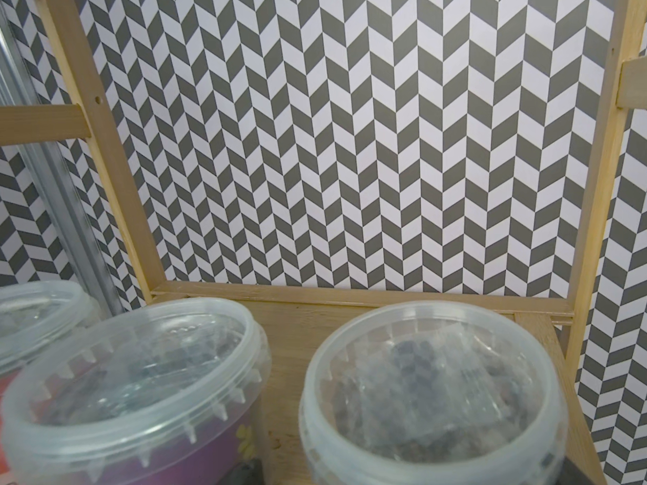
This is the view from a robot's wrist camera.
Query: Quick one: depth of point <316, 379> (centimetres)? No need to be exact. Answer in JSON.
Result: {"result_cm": 9}
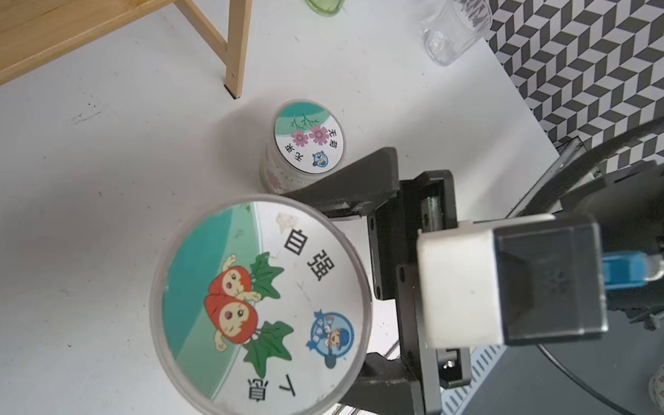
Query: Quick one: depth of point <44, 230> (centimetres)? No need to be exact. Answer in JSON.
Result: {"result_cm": 35}
